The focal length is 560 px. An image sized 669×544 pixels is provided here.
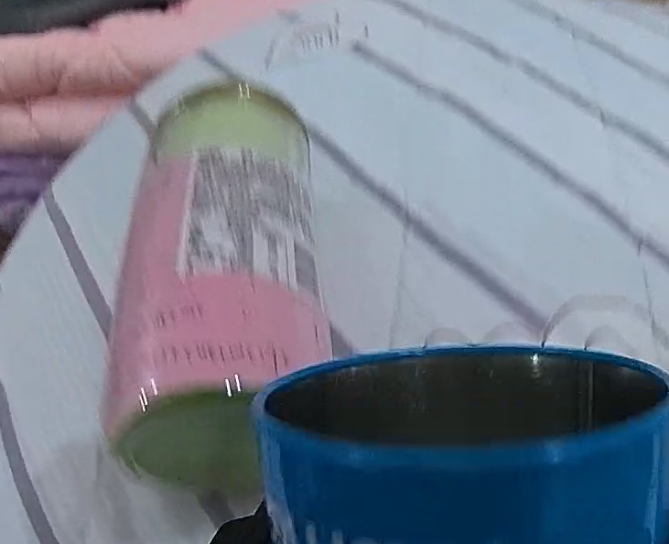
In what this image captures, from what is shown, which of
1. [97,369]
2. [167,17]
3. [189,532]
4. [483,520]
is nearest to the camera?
[483,520]

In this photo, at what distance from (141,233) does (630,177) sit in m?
0.214

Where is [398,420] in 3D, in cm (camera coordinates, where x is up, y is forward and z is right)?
(-2.9, 10.8, 1.2)

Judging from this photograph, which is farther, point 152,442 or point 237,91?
point 237,91

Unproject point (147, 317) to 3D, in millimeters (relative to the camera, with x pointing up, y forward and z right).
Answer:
(-11, 141, -49)

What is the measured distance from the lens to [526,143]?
26.1cm

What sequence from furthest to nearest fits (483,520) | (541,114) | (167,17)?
1. (167,17)
2. (541,114)
3. (483,520)

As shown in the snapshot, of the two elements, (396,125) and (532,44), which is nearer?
(396,125)

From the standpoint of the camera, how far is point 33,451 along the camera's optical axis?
7.35 inches

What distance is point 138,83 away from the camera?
780 mm

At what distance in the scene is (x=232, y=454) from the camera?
0.147 metres

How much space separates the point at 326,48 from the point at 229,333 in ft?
0.836

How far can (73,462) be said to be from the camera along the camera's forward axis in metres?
0.182

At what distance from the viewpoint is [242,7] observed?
80.2cm

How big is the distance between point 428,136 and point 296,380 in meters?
0.200

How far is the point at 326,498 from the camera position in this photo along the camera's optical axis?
65 mm

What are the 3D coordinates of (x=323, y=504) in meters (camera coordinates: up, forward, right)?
(-0.028, 0.065, -0.002)

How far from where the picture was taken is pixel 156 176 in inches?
7.18

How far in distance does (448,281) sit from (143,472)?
0.429ft

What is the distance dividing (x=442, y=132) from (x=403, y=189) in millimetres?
46

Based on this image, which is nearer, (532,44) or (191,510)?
(191,510)

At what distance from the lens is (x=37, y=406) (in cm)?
20.0

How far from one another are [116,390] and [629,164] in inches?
9.50
